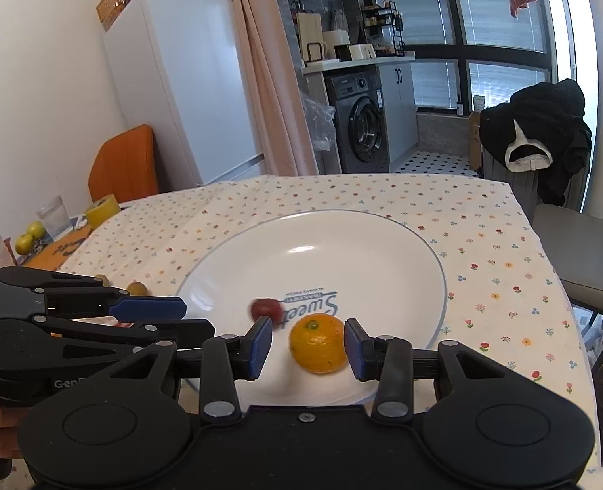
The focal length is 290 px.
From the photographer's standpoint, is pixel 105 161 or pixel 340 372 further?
pixel 105 161

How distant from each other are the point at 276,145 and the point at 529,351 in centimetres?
121.2

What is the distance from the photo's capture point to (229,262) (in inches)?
10.60

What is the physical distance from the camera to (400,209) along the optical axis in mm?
336

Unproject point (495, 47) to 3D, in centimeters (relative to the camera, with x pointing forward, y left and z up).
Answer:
(157.1, -152.8, 159.9)

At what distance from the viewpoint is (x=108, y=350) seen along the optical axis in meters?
0.099

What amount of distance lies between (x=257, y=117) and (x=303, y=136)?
23.0cm

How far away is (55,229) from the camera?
0.569 metres

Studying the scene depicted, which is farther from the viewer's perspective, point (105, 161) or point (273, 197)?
point (105, 161)

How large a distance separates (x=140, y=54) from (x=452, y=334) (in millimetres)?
1242

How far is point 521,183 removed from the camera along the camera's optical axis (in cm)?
81.0

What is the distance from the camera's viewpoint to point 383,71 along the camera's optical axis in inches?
69.94

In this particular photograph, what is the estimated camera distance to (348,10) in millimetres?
2039

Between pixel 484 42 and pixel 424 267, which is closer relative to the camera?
pixel 424 267

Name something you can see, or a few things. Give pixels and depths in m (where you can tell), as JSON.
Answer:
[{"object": "glass", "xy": [55, 218]}, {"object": "orange", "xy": [318, 342], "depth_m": 0.166}]

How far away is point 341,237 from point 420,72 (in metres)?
2.660

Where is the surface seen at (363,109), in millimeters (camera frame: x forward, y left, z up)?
(1670, -378, 845)

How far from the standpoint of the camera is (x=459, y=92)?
203.7 cm
